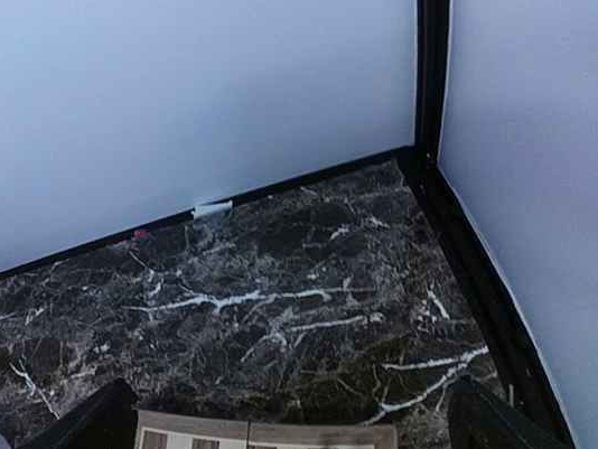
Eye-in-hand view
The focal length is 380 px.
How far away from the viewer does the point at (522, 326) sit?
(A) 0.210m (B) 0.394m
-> B
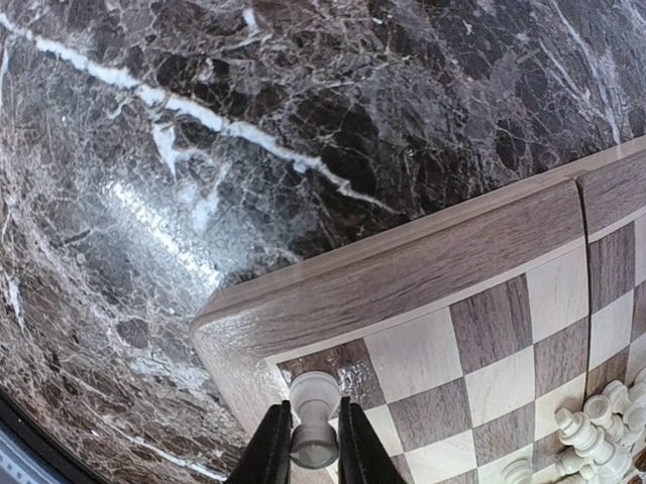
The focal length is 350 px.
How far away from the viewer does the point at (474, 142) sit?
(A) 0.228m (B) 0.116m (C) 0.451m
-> B
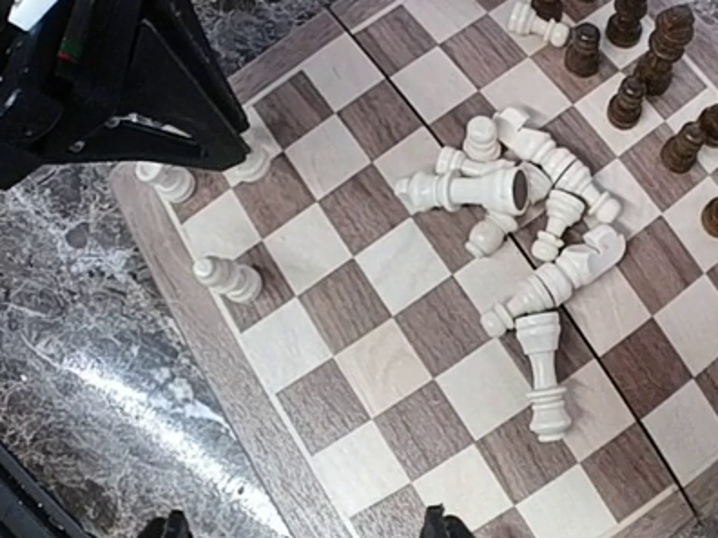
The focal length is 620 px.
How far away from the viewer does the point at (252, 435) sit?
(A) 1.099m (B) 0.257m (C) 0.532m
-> B
